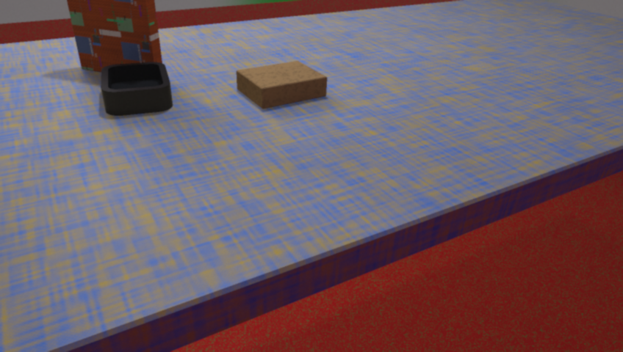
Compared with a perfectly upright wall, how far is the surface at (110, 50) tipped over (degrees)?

approximately 0°

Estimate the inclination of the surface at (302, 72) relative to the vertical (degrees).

approximately 90°

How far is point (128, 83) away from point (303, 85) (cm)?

approximately 17 centimetres

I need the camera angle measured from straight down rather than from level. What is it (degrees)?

approximately 59°

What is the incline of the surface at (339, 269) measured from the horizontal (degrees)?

approximately 90°

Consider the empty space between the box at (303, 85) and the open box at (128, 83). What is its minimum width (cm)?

approximately 7 centimetres

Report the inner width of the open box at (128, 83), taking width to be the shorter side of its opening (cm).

approximately 5 centimetres

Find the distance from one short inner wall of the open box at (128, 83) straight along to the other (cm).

approximately 6 centimetres

